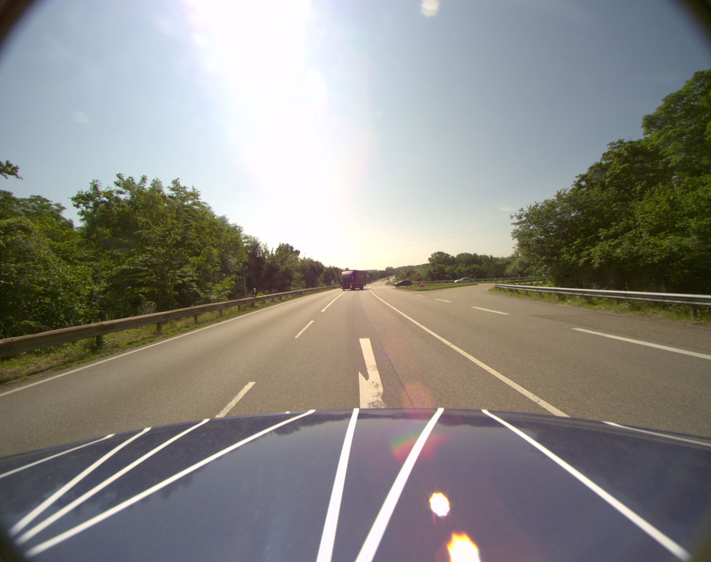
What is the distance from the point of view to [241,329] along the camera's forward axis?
9298 millimetres

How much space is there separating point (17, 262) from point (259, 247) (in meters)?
20.6

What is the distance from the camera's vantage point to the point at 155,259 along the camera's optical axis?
14.2 metres

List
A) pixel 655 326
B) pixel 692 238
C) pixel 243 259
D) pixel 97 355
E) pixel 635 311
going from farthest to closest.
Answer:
1. pixel 243 259
2. pixel 692 238
3. pixel 635 311
4. pixel 655 326
5. pixel 97 355

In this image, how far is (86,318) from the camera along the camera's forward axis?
11.6 metres

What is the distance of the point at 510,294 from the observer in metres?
20.1

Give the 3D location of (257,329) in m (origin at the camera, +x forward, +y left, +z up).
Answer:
(9.11, 3.63, -1.67)

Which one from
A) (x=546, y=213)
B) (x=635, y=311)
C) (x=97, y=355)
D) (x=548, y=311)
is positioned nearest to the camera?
(x=97, y=355)

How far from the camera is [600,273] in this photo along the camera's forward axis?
1892cm

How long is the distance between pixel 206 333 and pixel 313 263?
48937 mm

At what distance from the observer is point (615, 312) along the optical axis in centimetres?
957

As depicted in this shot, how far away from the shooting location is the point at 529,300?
1567cm

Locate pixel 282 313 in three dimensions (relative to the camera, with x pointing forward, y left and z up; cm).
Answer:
(1364, 403, -160)

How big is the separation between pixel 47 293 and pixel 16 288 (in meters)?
1.05

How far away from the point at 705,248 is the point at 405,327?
19.2 meters

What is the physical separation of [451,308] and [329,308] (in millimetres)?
7068

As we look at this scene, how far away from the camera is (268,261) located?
31.3 metres

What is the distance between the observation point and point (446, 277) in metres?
76.6

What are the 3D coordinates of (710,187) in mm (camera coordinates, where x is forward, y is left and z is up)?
(14952, -21146, 5750)

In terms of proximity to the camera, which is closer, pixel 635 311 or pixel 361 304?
pixel 635 311

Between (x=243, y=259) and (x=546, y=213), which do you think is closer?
(x=546, y=213)

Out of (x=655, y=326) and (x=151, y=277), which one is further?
(x=151, y=277)

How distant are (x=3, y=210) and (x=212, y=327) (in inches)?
1407
